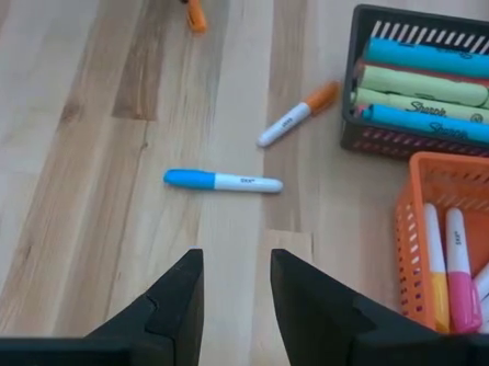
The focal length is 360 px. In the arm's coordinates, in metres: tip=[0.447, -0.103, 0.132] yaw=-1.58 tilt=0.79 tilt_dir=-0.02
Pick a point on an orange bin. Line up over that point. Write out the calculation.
Orange bin: pixel (421, 174)
Spot straight below the gripper: (217, 314)
Error right in the picture ≈ 0.130 m
Error up in the picture ≈ 0.080 m
Picture right, in the arm's axes = (cos(yaw), sin(yaw)) = (cos(-1.58), sin(-1.58)) = (-0.009, -1.000)
Picture up, in the arm's axes = (-sin(yaw), cos(yaw)) = (1.000, -0.009)
Move = error right × picture right + error up × picture up = 0.130 × (-0.009, -1.000) + 0.080 × (1.000, -0.009) = (0.079, -0.131) m
Target = tip + move = (0.447, -0.103) + (0.079, -0.131) = (0.526, -0.234) m
Distance to move = √(0.079² + (-0.131)²) = 0.153 m
Lined up to begin with (within 0.02 m)? 0.153 ≥ 0.02, so no
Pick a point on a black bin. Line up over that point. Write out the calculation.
Black bin: pixel (366, 130)
Spot straight below the gripper: (217, 314)
Error right in the picture ≈ 0.103 m
Error up in the picture ≈ 0.117 m
Picture right, in the arm's axes = (cos(yaw), sin(yaw)) = (cos(-1.58), sin(-1.58)) = (-0.009, -1.000)
Picture up, in the arm's axes = (-sin(yaw), cos(yaw)) = (1.000, -0.009)
Move = error right × picture right + error up × picture up = 0.103 × (-0.009, -1.000) + 0.117 × (1.000, -0.009) = (0.116, -0.104) m
Target = tip + move = (0.447, -0.103) + (0.116, -0.104) = (0.563, -0.207) m
Distance to move = √(0.116² + (-0.104)²) = 0.156 m
Lined up to begin with (within 0.02 m)? 0.156 ≥ 0.02, so no
